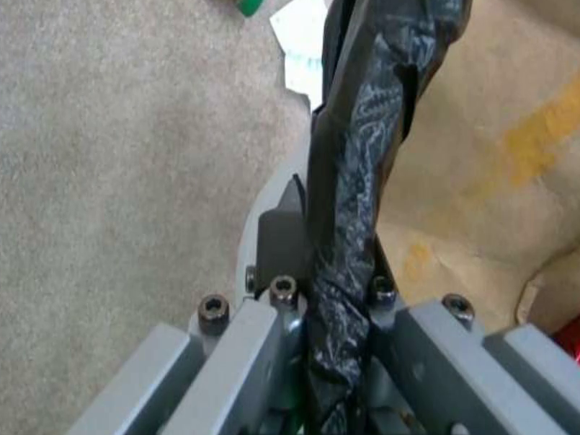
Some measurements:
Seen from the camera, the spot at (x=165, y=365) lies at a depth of 0.072 m.
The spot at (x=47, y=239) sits 0.279 m from the camera.
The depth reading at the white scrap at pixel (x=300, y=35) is 0.436 m.
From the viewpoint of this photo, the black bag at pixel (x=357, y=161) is 0.089 m away.
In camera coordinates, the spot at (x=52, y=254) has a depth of 0.281 m.
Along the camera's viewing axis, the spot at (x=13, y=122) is 0.263 m out.
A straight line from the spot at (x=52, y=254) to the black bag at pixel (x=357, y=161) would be 0.289 m long.
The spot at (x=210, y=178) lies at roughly 0.374 m from the camera.
